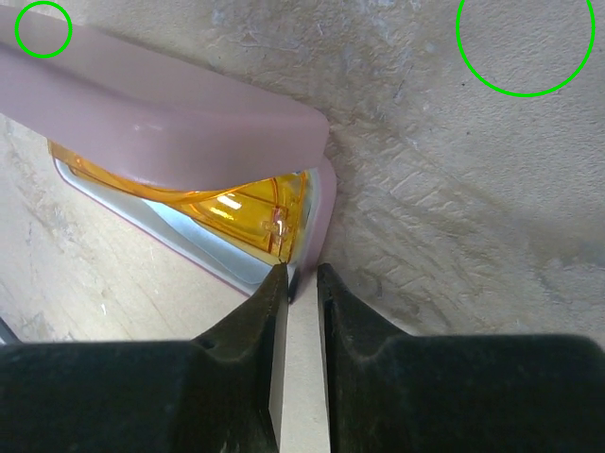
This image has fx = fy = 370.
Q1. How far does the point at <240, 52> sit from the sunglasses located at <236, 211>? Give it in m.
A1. 0.063

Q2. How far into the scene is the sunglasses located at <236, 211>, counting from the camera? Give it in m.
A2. 0.157

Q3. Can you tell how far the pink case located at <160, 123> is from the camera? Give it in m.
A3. 0.070

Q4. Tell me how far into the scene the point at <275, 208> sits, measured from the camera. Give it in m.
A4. 0.146

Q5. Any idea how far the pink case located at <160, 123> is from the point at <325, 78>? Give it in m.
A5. 0.077

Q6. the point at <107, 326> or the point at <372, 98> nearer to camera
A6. point at <372, 98>

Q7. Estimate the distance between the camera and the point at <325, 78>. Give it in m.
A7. 0.130

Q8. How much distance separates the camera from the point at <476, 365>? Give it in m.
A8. 0.033

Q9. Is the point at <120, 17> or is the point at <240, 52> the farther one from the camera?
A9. point at <120, 17>

